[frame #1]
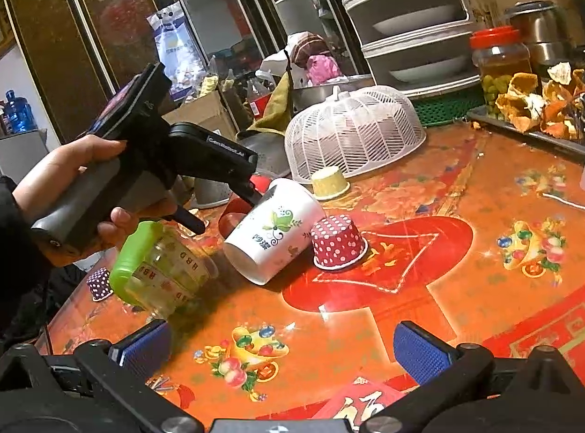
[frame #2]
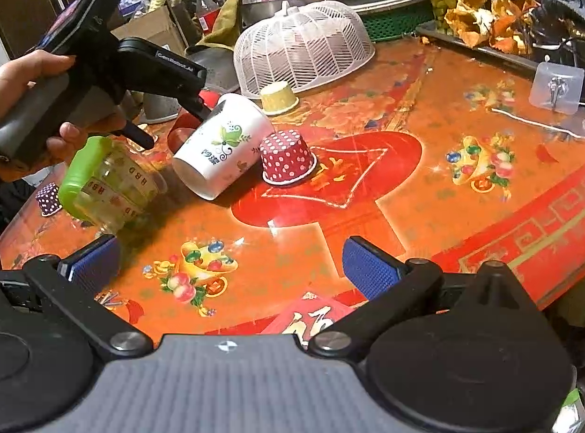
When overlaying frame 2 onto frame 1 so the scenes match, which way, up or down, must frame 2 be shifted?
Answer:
down
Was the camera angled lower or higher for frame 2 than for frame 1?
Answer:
lower
